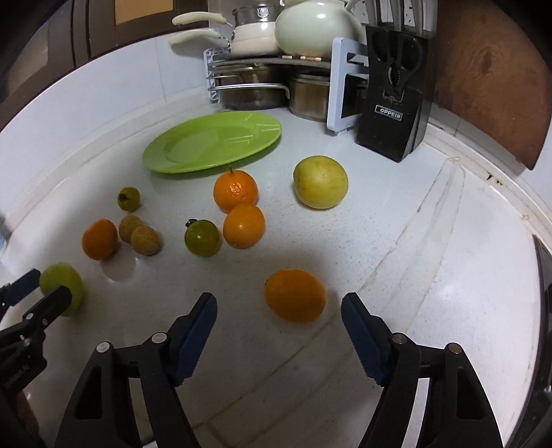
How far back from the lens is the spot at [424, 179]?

roughly 244 mm

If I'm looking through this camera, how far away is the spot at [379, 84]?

roughly 219 mm

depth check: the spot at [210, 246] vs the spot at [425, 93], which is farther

the spot at [425, 93]

